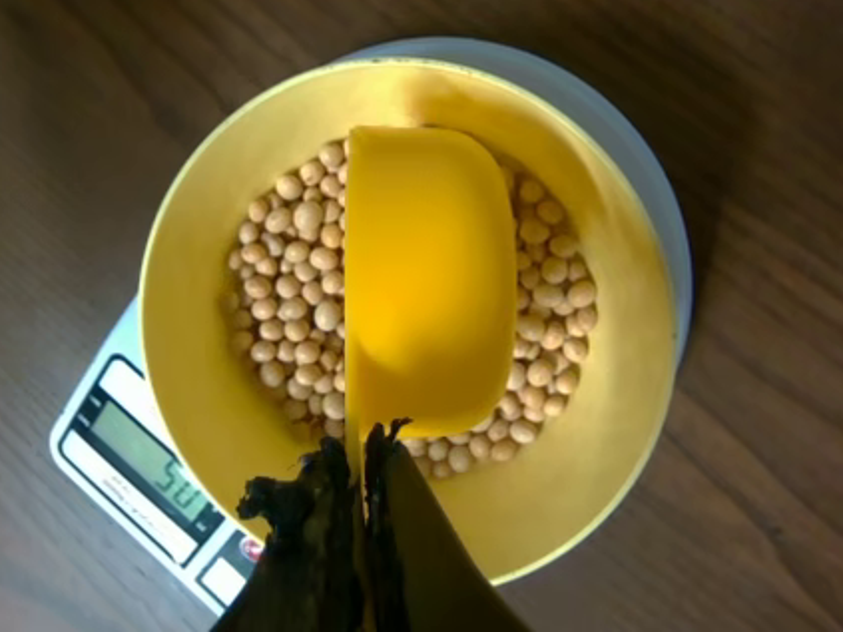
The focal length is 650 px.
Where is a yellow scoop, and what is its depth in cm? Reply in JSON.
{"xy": [429, 284], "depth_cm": 11.5}
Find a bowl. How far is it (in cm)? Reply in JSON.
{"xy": [206, 373], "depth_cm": 16.9}
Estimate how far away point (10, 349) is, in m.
0.267
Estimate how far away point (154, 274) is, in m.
0.156
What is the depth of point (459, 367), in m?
0.116
